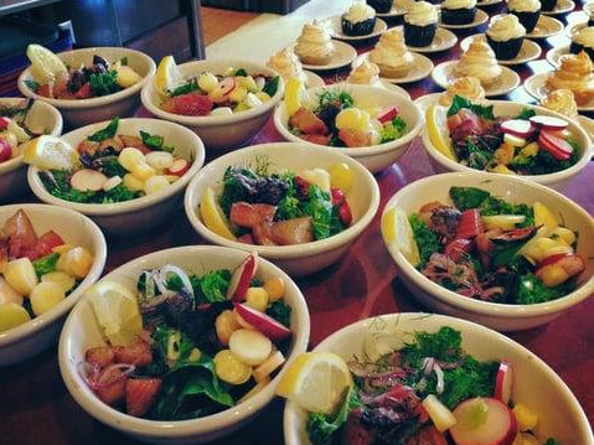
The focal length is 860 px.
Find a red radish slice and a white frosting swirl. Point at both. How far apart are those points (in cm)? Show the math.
Red radish slice: pixel (484, 427), depth ≈ 56.2 cm
White frosting swirl: pixel (505, 29), depth ≈ 126.6 cm
Difference in the image plane ≈ 46.8 cm
Depth difference = 126.6 − 56.2 = 70.4 cm
Distance = √(difference in the image plane² + depth difference²) = √(46.8² + 70.4²) = 84.5 cm
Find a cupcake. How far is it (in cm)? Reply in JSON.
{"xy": [392, 55], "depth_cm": 120.5}
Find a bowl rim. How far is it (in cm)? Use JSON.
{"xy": [185, 424], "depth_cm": 56.0}
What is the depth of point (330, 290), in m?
0.73
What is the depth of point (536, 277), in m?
0.68
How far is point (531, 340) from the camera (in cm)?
68.3
